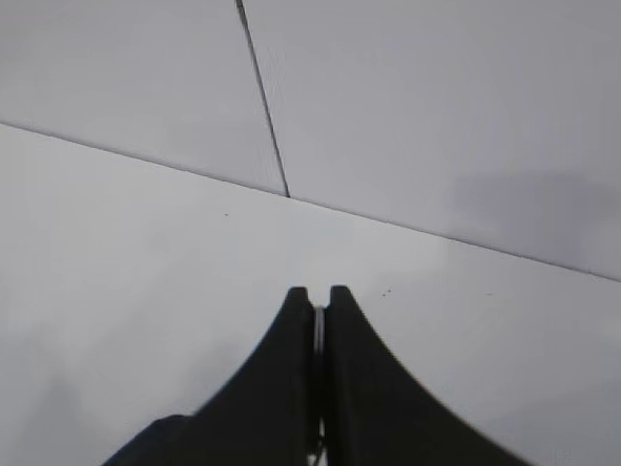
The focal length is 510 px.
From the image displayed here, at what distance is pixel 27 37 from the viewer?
1.529 feet

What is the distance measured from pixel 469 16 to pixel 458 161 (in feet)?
0.339

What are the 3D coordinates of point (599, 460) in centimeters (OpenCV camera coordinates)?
(16.4, 12.9, 29.6)

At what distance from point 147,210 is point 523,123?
33.8cm

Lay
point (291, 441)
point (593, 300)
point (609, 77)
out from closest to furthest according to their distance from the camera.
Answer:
point (291, 441), point (609, 77), point (593, 300)

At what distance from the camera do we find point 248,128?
42.5 cm

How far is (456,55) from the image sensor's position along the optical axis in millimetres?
294

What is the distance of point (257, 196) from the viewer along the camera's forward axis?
1.569 ft

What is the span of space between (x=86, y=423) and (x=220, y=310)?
114 millimetres

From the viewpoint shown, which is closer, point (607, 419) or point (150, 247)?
point (607, 419)

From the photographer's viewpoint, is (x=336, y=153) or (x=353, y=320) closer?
(x=353, y=320)

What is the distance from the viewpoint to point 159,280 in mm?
430

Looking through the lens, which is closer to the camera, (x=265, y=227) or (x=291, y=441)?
(x=291, y=441)

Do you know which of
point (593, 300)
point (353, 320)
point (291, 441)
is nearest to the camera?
point (291, 441)

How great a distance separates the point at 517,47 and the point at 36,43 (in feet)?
1.356

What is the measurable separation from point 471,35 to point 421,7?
0.031 metres

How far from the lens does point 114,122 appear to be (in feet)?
1.669

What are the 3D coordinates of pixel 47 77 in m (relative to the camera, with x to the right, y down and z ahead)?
(-0.253, -0.150, 0.500)

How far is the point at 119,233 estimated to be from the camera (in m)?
0.474

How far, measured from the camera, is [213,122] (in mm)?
439

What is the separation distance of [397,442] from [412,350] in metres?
0.304

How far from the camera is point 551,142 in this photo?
0.309 meters

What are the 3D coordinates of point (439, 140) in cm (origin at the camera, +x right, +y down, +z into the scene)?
(8.7, -6.3, 34.5)
